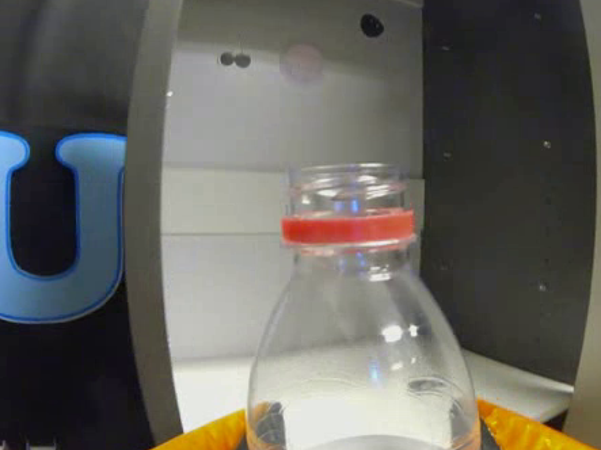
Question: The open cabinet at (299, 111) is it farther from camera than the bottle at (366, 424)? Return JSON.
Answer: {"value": true}

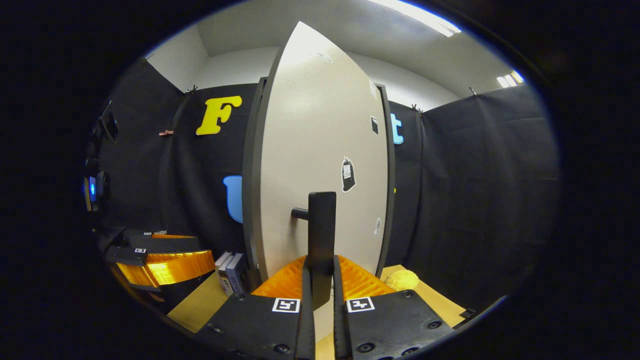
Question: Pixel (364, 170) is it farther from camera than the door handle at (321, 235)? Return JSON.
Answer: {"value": true}

